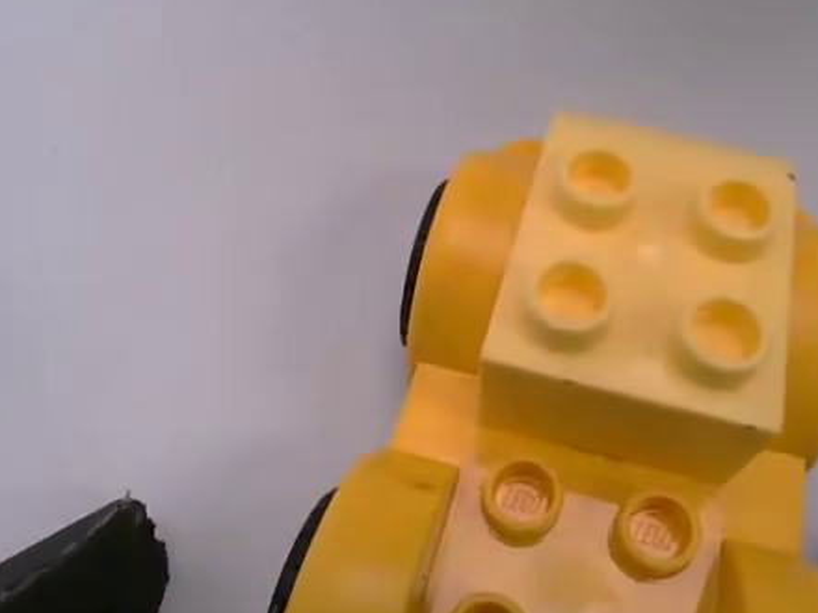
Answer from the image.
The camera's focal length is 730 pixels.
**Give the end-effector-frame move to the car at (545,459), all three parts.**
To get to the car at (545,459): 0.2 inches right, 0.6 inches up and 0.1 inches back.

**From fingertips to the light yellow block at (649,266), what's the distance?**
My estimate: 1.7 inches.

